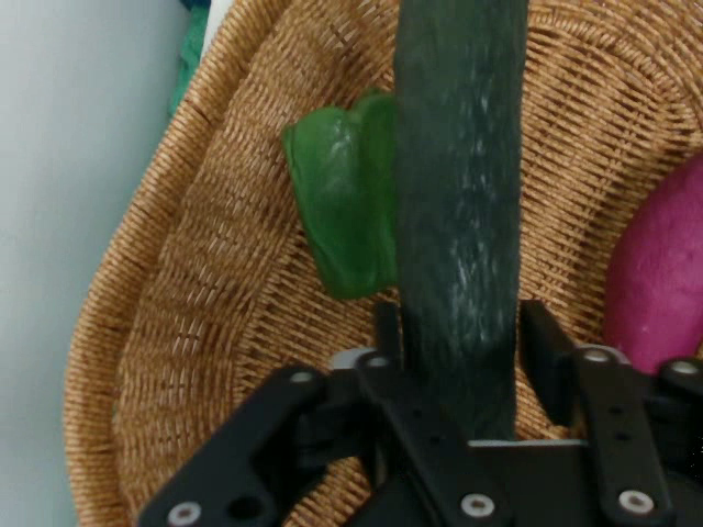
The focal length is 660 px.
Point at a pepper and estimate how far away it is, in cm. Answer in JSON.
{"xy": [342, 209], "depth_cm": 28.0}
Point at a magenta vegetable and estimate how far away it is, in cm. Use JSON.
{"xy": [655, 281], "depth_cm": 25.6}
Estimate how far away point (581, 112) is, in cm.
29.9
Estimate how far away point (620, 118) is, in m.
0.30
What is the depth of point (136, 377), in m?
0.30
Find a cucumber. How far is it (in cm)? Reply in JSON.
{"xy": [461, 209], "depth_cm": 16.2}
